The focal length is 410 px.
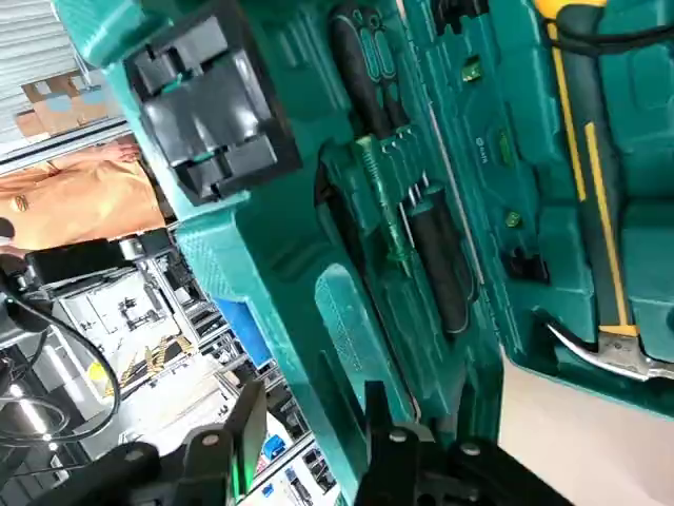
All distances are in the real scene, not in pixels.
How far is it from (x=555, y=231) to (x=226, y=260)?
266mm

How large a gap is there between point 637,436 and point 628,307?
0.550ft

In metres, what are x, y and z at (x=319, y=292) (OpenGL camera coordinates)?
(-0.008, -0.017, -0.183)

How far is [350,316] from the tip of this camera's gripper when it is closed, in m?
0.040

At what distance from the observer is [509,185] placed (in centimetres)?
31.8

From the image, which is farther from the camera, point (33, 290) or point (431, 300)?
point (33, 290)

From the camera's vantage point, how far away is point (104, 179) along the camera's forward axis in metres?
1.429

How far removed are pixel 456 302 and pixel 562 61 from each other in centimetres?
15.9

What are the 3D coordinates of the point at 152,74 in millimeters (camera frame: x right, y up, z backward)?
(-48, 47, -105)

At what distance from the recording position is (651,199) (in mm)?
249

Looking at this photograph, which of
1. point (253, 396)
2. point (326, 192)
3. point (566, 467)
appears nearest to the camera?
point (253, 396)

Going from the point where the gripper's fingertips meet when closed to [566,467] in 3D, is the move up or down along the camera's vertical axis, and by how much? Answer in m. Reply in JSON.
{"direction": "down", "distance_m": 0.192}

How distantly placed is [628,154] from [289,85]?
21.2 cm

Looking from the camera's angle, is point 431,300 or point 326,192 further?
point 431,300

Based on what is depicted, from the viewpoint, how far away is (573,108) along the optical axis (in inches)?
9.99

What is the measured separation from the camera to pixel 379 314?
18.8 centimetres

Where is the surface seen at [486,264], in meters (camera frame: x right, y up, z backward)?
(0.134, -0.008, -0.369)

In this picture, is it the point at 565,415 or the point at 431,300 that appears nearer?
the point at 431,300

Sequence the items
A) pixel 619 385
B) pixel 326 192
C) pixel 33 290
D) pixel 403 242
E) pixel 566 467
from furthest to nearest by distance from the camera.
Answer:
pixel 566 467
pixel 33 290
pixel 619 385
pixel 403 242
pixel 326 192

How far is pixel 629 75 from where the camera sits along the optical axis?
22.2 centimetres

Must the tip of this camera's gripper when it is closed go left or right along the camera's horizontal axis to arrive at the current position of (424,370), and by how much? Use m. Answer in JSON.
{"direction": "right", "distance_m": 0.054}

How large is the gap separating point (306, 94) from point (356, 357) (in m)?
0.120

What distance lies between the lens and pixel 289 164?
0.110 metres

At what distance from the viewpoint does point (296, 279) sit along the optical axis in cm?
13.8

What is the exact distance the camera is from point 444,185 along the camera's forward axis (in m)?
0.294

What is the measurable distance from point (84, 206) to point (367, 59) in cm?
148.1

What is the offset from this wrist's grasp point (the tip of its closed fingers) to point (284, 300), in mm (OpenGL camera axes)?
(-9, 40, 24)
